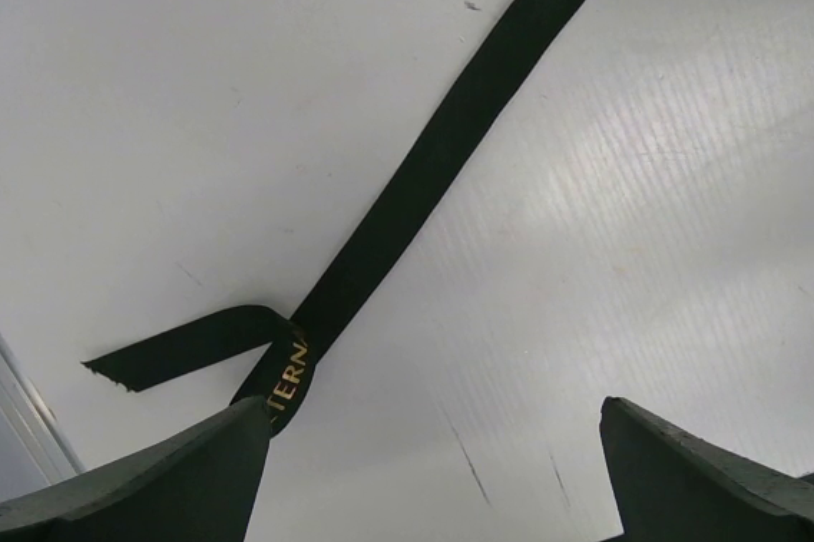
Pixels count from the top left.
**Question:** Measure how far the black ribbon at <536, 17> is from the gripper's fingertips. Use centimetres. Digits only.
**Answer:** 18

